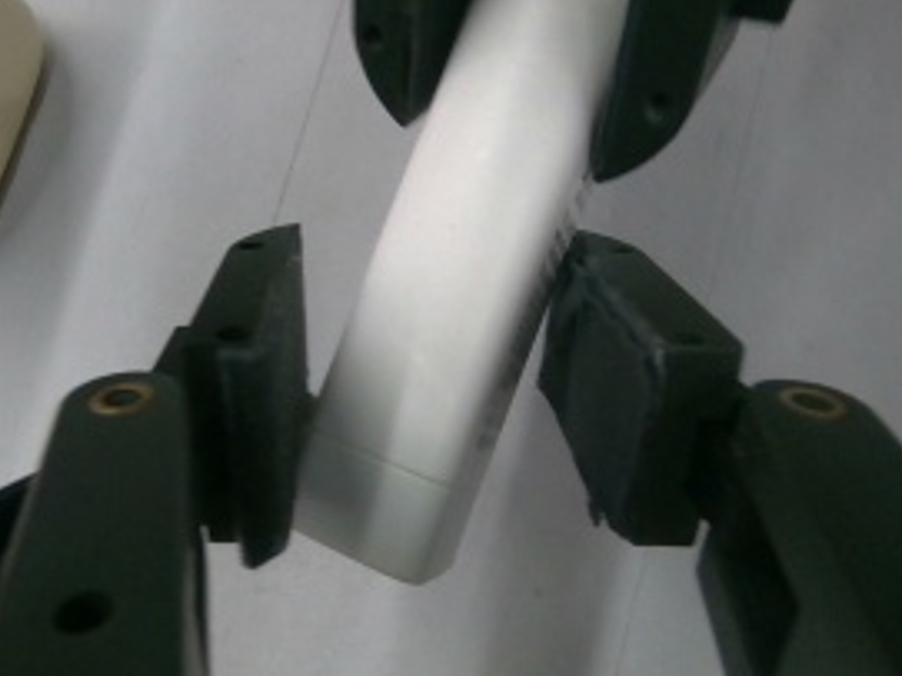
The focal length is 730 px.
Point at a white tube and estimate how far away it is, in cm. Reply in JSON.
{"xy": [417, 397], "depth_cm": 8.4}
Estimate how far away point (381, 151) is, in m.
0.158
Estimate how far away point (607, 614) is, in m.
0.124
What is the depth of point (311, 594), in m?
0.144
